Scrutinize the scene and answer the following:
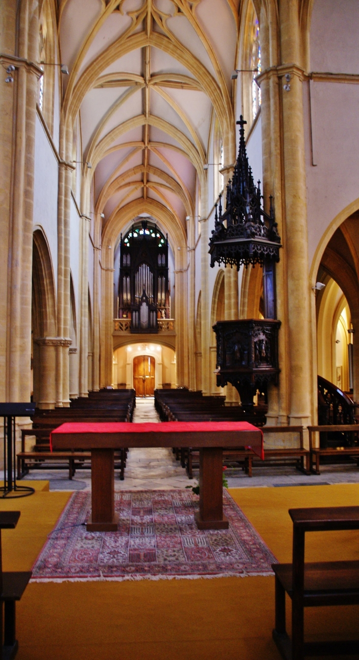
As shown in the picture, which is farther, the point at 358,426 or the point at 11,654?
the point at 358,426

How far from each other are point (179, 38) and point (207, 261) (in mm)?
7919

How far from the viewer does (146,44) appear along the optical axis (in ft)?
52.0

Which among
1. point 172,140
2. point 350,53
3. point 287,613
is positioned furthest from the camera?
point 172,140

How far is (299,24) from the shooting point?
34.1ft

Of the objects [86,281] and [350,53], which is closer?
[350,53]

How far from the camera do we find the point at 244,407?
34.6 feet

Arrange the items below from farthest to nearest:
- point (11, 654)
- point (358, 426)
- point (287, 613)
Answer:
point (358, 426), point (287, 613), point (11, 654)

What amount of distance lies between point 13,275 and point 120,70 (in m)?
11.3

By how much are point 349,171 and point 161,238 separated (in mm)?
24607

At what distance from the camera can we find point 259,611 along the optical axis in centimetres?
321

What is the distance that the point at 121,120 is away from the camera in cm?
2012

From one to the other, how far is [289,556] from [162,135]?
21036 mm

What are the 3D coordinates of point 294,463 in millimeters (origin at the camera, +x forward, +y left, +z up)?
(8750, -1933, -2238)

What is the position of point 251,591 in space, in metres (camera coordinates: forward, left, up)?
(3.49, -0.48, -1.75)

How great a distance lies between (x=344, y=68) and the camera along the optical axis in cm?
1069

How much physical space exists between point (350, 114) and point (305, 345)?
4.87m

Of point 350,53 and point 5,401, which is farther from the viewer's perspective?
point 350,53

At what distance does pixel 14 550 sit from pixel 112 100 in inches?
703

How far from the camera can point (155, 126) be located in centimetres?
2084

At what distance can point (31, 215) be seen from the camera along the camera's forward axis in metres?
9.62

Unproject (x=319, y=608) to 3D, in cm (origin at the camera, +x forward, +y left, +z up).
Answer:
(327, -88, -174)

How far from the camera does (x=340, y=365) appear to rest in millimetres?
24516
